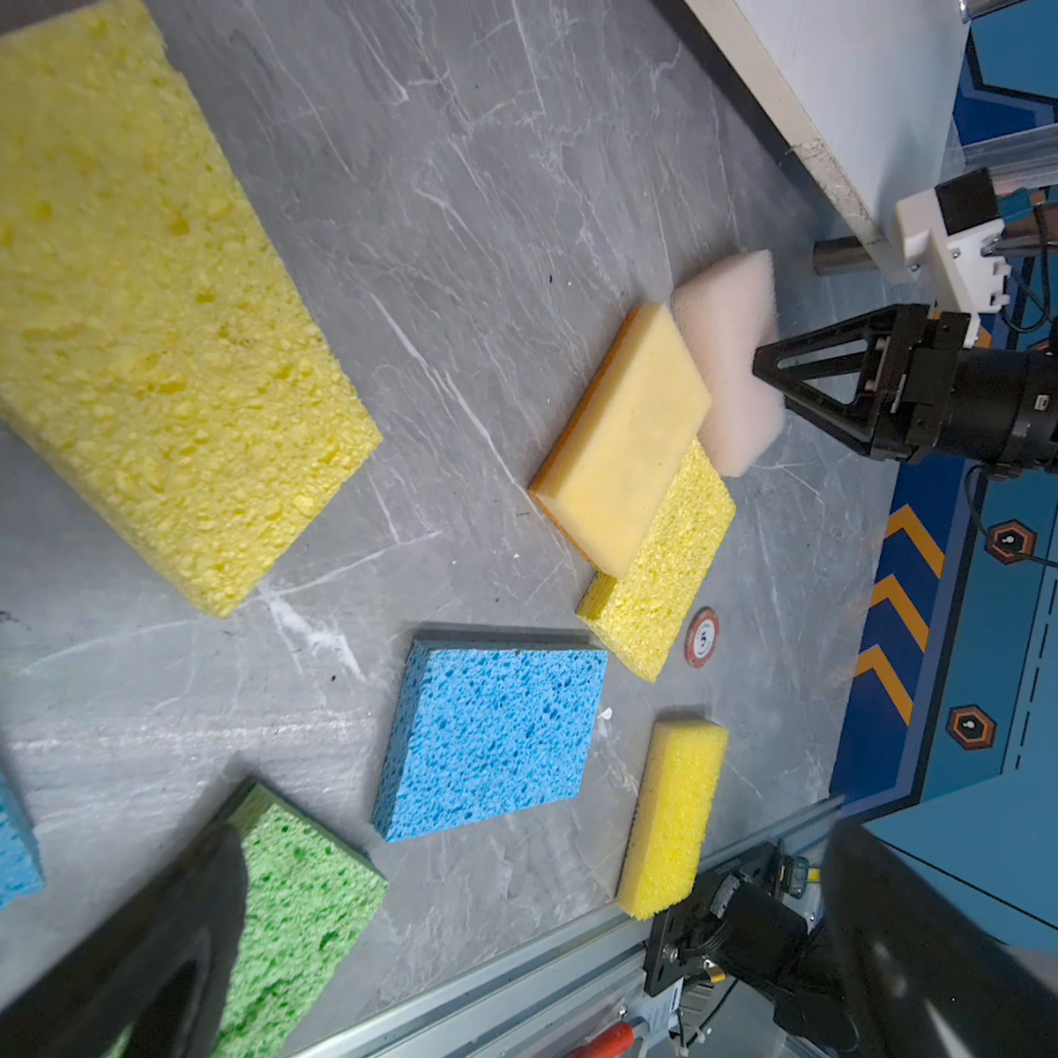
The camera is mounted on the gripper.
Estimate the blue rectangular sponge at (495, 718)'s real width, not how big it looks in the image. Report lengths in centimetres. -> 7.8 centimetres
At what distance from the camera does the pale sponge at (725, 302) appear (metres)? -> 0.329 metres
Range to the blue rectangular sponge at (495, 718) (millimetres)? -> 270 millimetres
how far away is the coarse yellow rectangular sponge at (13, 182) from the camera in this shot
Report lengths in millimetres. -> 119 millimetres
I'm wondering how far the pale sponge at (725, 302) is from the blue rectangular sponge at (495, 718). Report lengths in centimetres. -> 24.0 centimetres
